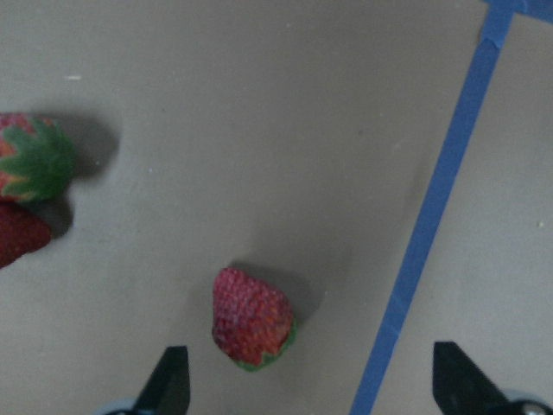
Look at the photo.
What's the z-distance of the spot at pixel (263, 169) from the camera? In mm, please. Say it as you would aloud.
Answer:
One hundred sixty-one millimetres.
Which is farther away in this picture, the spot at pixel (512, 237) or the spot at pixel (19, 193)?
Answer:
The spot at pixel (512, 237).
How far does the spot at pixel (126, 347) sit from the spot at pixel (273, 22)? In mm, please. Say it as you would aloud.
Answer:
One hundred forty-eight millimetres.
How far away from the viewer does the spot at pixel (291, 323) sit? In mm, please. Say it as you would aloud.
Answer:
One hundred fifty-six millimetres.
